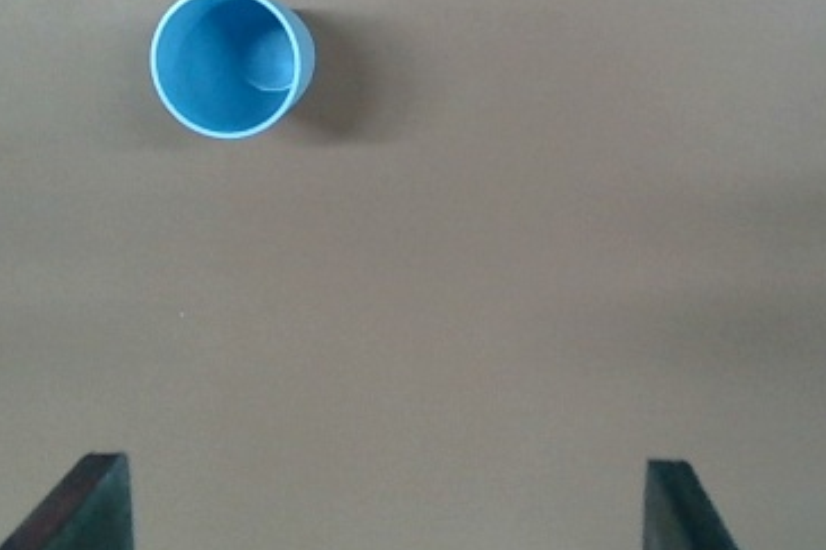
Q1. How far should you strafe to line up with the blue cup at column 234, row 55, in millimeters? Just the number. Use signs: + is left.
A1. 123

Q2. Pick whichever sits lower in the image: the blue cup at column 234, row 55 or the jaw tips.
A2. the jaw tips

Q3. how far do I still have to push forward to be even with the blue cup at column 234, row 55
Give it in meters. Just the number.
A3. 0.398

